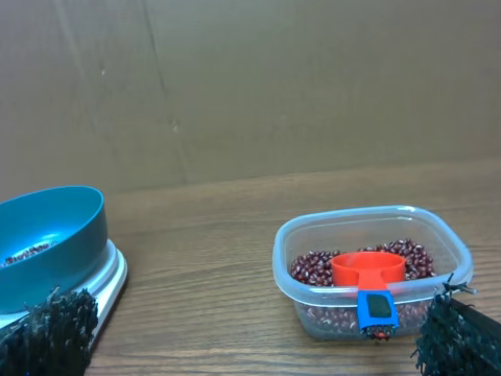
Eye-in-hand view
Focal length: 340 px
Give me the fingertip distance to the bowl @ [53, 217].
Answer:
0.423 m
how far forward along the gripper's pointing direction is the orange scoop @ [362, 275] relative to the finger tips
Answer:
0.138 m
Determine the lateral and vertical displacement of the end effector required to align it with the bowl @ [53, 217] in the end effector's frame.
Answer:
left 0.267 m / down 0.141 m
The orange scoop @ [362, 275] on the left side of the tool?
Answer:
no
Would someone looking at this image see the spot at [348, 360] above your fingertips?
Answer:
no
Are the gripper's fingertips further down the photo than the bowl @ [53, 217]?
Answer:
yes
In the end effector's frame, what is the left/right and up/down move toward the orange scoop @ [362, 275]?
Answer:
right 0.076 m / down 0.099 m
